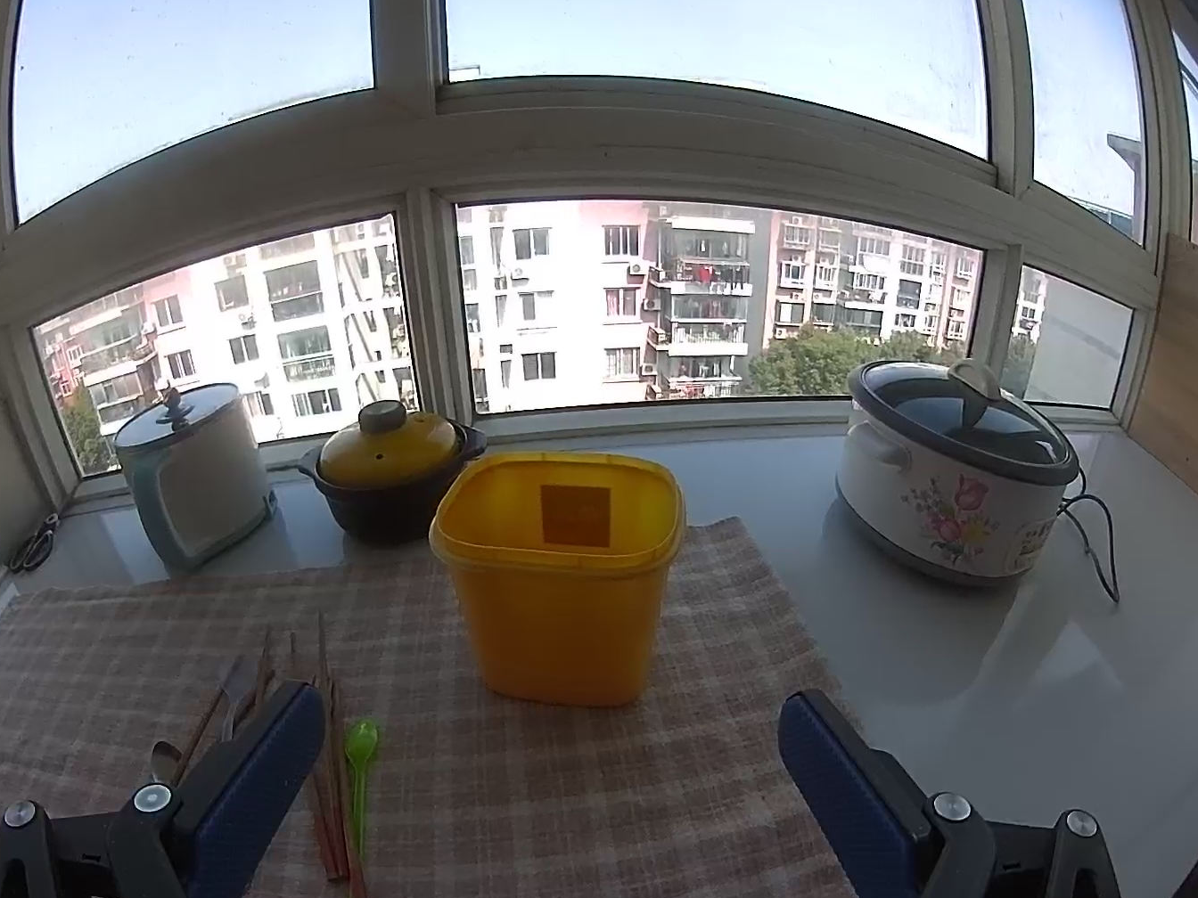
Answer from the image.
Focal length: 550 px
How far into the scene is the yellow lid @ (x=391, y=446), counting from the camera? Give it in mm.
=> 503 millimetres
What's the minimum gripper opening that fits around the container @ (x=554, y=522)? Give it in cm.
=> 12.0 centimetres
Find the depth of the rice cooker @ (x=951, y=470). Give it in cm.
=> 36.9 centimetres
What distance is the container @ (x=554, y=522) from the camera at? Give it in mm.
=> 398 millimetres
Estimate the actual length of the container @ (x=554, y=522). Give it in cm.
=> 17.0 centimetres
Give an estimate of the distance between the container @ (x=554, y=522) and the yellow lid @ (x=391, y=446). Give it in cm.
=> 19.9 centimetres
